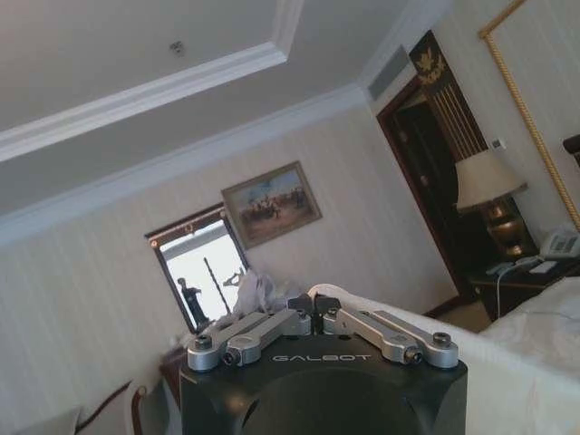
1. Relative to the camera, is point 28,394 farther off than point 441,313?
no
2. What's the camera depth reading for point 89,60? [centimeters] Roughly is fine.
186 centimetres
3. Does point 109,168 or point 275,15 sit farther from the camera?
point 109,168
4. What distance is there between point 441,313 and point 109,168? [centimeters] Roughly is fine.
336 centimetres
5. distance camera point 540,200
[centimeters] Roughly is fine.
228 centimetres
6. Judge whether point 349,175 lies more than 600 centimetres away from the camera.
no
